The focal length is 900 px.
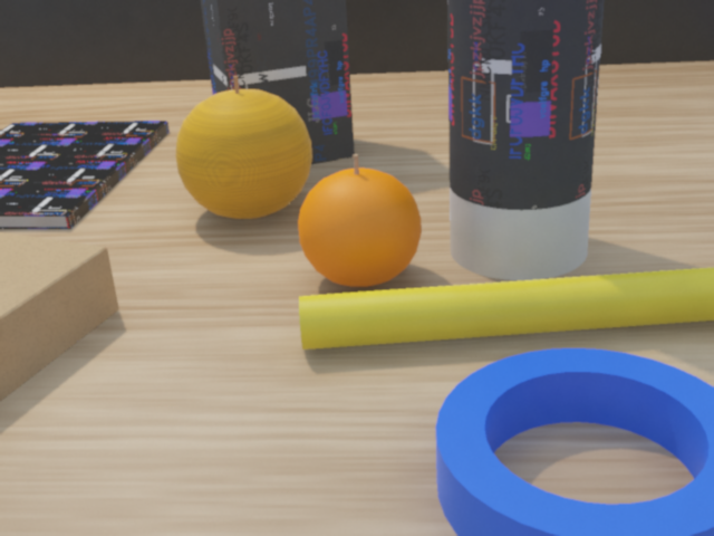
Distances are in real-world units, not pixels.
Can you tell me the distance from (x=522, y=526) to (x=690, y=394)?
0.316 feet

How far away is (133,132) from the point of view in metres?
0.71

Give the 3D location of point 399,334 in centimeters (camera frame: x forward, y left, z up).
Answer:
(40.9, -2.0, -3.0)

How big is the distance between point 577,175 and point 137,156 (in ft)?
1.17

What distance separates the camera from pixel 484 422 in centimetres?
32.3

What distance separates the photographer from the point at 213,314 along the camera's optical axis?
0.46 metres

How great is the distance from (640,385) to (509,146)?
0.486ft

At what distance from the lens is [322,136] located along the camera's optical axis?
64.6 centimetres

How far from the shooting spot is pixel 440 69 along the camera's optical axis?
87.4cm

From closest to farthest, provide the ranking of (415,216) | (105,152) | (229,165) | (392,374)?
(392,374) < (415,216) < (229,165) < (105,152)

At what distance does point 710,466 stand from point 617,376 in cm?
5.8

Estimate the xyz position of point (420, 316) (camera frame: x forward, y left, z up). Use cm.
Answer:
(40.6, -2.9, -2.2)

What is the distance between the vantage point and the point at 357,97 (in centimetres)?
80.6

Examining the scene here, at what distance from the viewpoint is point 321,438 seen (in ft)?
1.18

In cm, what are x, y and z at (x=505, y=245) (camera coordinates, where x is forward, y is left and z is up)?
(46.5, -7.7, 1.2)

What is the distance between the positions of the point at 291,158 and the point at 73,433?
22.4 centimetres

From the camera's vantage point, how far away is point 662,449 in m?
0.34

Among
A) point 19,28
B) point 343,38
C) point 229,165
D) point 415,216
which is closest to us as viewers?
point 415,216

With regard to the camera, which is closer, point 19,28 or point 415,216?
point 415,216

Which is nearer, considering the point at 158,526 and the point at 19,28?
the point at 158,526

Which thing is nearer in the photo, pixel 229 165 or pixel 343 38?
pixel 229 165

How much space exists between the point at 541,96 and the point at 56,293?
0.811 feet

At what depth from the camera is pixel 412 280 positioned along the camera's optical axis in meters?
0.48
